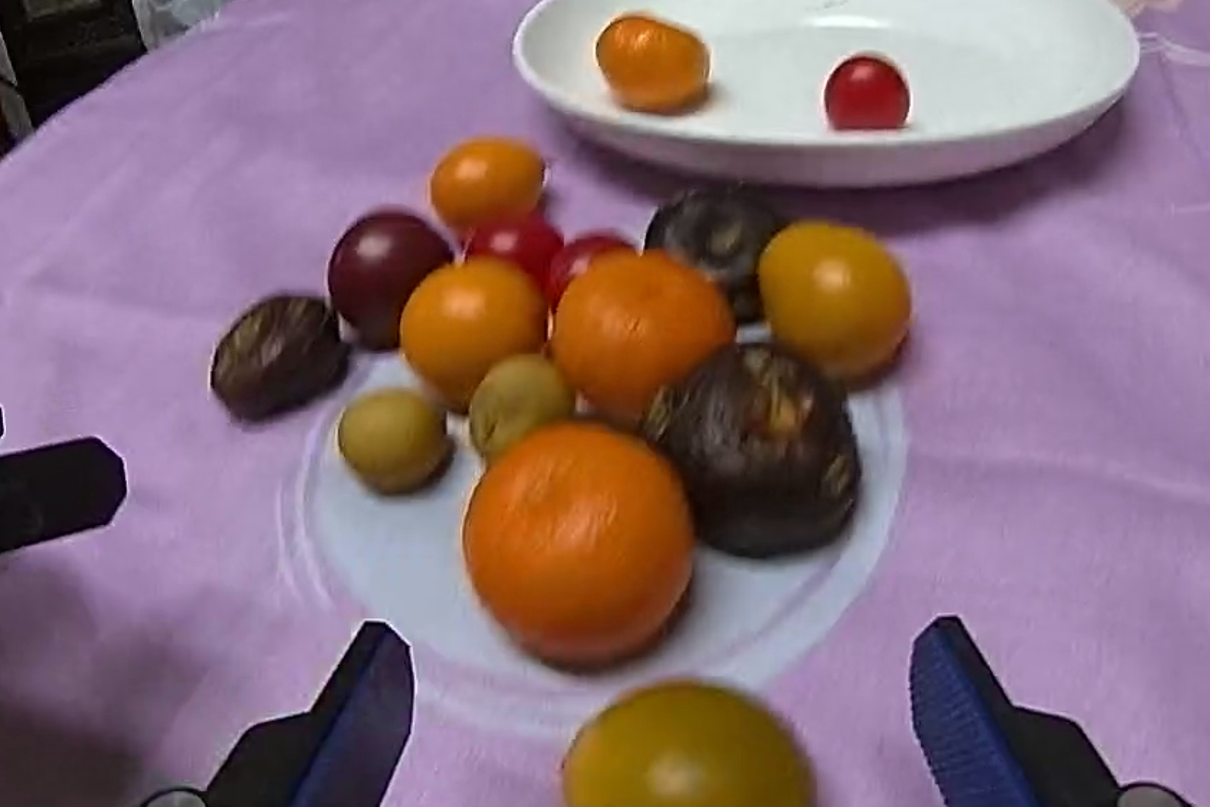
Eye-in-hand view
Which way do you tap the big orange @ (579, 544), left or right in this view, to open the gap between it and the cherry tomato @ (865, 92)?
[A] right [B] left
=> B
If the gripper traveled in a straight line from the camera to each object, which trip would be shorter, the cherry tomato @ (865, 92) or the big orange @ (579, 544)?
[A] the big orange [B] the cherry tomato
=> A
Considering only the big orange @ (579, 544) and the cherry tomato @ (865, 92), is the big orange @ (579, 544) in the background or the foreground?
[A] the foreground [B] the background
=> A
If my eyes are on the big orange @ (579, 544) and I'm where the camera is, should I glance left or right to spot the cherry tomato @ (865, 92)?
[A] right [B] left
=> A
